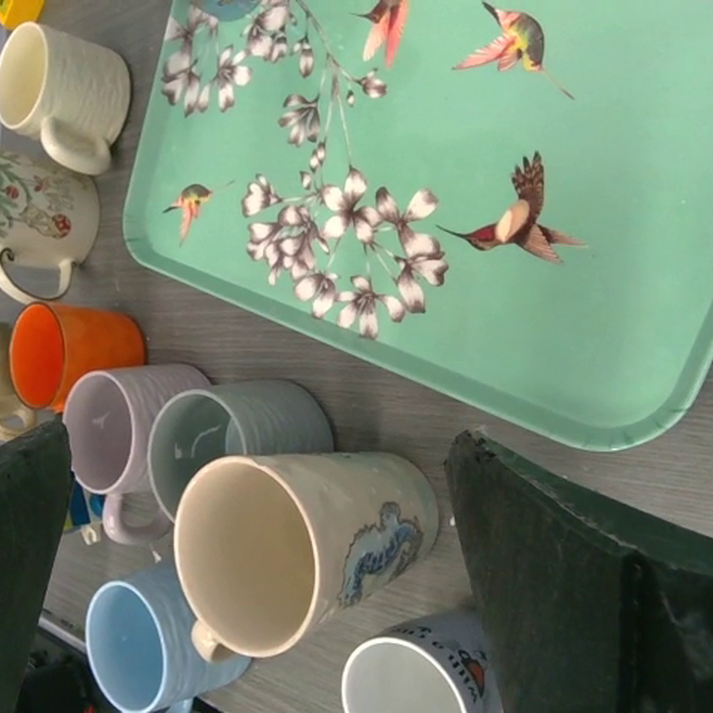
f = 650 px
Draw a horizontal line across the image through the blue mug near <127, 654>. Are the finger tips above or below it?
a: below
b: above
b
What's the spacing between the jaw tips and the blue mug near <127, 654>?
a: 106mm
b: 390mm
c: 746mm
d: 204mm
b
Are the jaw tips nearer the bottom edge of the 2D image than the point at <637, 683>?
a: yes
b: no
b
